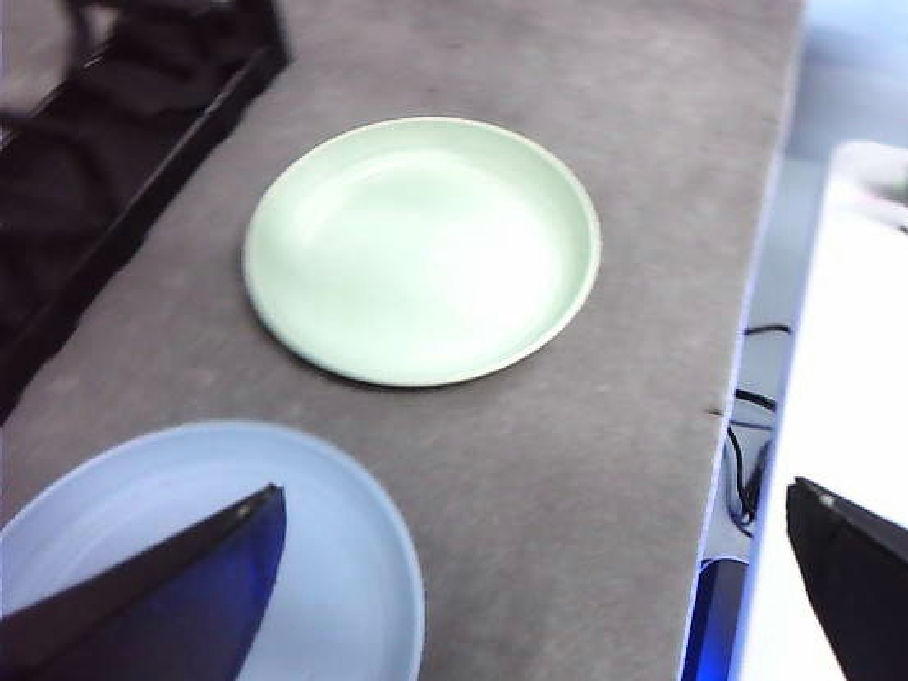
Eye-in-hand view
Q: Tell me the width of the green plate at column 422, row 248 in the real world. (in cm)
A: Just about 20.5 cm.
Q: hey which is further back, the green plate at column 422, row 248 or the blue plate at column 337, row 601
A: The green plate is the farther one.
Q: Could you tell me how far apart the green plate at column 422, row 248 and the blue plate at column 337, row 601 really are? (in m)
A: Approximately 0.213 m.
